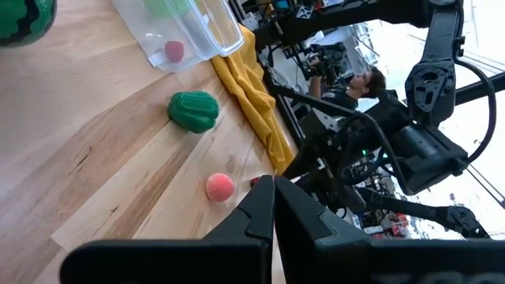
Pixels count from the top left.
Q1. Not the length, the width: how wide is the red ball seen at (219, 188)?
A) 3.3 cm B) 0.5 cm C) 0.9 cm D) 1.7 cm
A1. A)

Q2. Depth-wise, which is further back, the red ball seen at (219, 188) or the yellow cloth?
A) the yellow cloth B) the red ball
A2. A)

